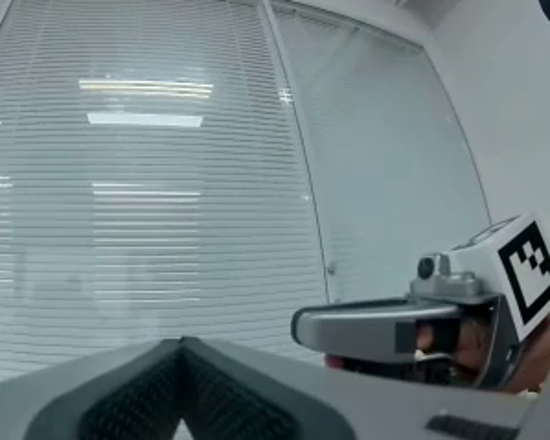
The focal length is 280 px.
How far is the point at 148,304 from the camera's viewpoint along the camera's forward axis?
54.9 cm

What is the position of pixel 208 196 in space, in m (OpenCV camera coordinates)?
(-0.155, -0.057, 0.648)

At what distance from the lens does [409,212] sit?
2.867 feet

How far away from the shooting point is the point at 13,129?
0.48 metres

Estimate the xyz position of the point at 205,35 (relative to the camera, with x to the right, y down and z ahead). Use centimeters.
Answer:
(-18.7, -59.6, 77.3)

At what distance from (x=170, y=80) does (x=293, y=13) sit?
0.62 m

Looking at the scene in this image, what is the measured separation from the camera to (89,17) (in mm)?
635

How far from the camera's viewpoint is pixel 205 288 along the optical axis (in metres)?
0.60

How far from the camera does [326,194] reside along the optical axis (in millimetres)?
760

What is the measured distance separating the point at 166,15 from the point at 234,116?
46.3 cm

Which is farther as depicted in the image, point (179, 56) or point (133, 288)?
point (179, 56)

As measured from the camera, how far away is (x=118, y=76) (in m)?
0.63

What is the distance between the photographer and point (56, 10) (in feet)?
1.95

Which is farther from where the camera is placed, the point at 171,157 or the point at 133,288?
the point at 171,157

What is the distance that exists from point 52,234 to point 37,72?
50.8 cm

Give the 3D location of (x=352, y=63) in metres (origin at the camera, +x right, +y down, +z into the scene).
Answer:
(0.312, -0.561, 0.980)

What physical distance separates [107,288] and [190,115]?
490 millimetres

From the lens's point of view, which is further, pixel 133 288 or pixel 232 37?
pixel 232 37

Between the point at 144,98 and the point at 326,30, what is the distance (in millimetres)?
777

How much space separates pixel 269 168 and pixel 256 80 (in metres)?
0.29

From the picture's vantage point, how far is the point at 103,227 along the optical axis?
0.54m
